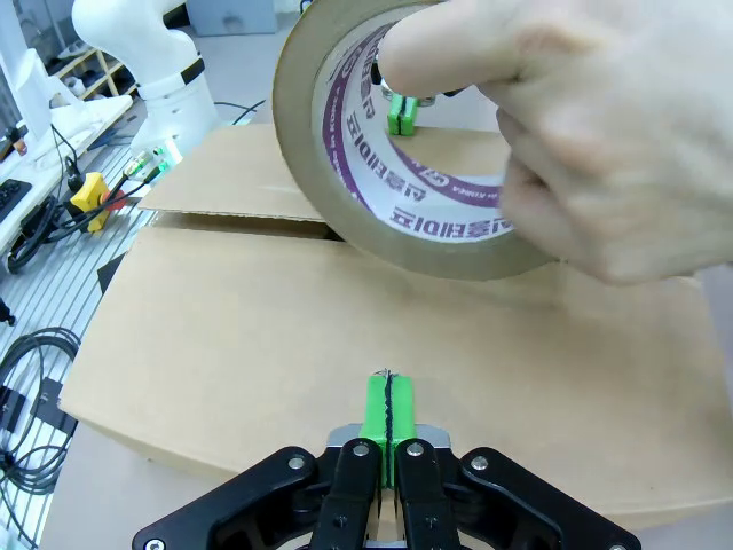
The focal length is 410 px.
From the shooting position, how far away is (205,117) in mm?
623

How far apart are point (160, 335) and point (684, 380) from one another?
25.6 cm

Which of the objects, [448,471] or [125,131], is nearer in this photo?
[448,471]

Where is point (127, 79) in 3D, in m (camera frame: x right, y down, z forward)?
(-1.889, -1.608, 2.617)

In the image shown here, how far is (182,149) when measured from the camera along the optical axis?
0.621 m

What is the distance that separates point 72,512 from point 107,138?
0.907m

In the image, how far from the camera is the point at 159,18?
1.502ft

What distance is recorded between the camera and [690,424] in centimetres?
13.7

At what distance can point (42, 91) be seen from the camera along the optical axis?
1.948 ft

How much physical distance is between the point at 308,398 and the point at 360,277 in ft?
0.214

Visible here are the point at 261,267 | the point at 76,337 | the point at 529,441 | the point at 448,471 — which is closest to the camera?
the point at 448,471

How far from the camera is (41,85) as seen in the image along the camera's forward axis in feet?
1.966

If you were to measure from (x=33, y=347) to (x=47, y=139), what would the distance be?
631mm

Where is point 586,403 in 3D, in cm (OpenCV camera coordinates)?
(9.1, 5.0, 15.1)

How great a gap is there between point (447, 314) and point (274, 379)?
0.083 metres

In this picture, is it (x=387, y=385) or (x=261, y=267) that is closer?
(x=387, y=385)

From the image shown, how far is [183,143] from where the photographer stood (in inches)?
24.25

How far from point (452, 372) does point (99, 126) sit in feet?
3.181

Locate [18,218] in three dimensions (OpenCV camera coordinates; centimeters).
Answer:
(-68.5, -12.8, 60.3)

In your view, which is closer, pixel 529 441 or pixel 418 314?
pixel 529 441

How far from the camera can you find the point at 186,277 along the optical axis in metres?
0.212

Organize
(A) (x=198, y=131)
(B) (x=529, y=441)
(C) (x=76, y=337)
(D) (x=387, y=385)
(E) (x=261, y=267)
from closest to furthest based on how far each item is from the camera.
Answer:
1. (D) (x=387, y=385)
2. (B) (x=529, y=441)
3. (E) (x=261, y=267)
4. (C) (x=76, y=337)
5. (A) (x=198, y=131)

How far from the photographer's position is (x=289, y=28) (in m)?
3.204
